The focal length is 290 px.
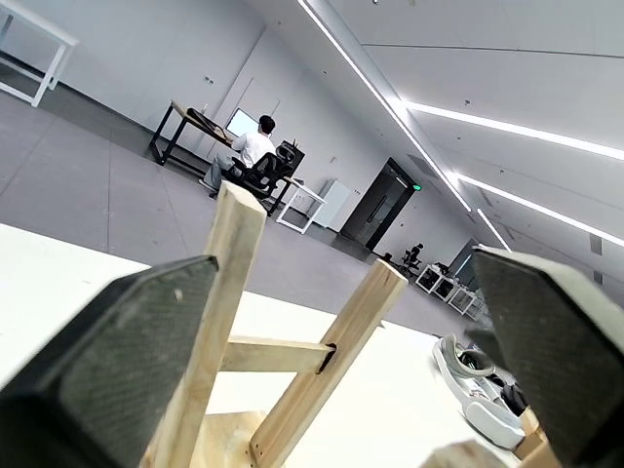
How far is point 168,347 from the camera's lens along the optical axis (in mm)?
65

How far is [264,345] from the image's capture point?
8.07 inches

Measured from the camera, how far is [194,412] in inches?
6.57

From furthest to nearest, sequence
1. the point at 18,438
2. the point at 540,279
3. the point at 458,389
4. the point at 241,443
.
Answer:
the point at 458,389 > the point at 241,443 > the point at 540,279 > the point at 18,438

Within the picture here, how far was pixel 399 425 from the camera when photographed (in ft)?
1.703

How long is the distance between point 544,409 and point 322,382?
0.215 metres

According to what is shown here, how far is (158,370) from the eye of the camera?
0.061 meters

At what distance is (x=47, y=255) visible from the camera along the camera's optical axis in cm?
36.0

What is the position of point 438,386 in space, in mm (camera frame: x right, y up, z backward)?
(309, -367, -793)

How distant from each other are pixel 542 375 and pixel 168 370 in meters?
0.080

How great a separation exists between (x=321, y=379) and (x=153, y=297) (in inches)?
8.80

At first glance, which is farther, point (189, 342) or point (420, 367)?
point (420, 367)

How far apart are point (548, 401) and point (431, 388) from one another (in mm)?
804

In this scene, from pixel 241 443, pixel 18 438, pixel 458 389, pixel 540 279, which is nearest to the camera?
pixel 18 438

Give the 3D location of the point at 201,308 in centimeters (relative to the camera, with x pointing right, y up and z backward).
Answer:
(-3.3, -1.6, -8.0)

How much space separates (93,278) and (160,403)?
16.10 inches

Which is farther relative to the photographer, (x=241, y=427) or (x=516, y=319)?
(x=241, y=427)

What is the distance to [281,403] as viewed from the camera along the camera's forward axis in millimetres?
275

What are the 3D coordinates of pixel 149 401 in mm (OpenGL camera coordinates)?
(-34, -30, -58)

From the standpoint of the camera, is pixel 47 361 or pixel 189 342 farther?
pixel 189 342

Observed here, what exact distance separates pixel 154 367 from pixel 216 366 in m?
0.115

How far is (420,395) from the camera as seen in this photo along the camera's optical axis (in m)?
0.686

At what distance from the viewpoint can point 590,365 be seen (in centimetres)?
5.0
